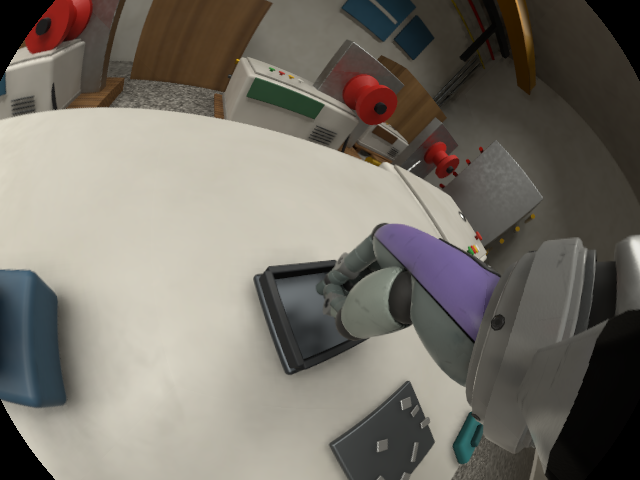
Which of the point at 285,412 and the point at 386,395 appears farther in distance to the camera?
the point at 386,395

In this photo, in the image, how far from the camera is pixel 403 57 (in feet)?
10.10

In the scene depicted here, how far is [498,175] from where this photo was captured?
8.569 ft

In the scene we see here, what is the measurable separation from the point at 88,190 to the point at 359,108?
2040 millimetres

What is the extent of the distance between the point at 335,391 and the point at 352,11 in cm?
426.9

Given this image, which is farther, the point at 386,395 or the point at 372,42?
the point at 372,42

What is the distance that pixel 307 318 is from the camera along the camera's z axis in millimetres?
199

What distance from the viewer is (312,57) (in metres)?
2.75

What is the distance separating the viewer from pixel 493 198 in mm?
2726

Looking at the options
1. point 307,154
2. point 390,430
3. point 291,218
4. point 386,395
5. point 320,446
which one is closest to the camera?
point 320,446

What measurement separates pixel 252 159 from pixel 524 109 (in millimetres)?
6513

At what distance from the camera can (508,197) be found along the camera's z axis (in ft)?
8.24

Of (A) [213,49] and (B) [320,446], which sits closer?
(B) [320,446]

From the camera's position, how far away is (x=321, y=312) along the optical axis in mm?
212

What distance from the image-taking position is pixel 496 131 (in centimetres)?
360.1

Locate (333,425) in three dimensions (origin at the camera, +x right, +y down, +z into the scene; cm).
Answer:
(1.3, 17.5, 15.0)

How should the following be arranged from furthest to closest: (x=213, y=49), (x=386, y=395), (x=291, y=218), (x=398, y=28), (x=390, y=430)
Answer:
(x=398, y=28) → (x=213, y=49) → (x=291, y=218) → (x=386, y=395) → (x=390, y=430)

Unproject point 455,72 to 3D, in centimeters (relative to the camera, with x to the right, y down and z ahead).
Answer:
(348.9, -431.3, 355.8)

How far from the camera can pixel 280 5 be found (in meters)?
1.74

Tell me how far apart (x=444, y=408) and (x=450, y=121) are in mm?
6525

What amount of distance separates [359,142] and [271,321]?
3.28 metres

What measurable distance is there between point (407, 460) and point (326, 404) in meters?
0.14

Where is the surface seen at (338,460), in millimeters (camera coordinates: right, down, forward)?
(17, 202, 123)
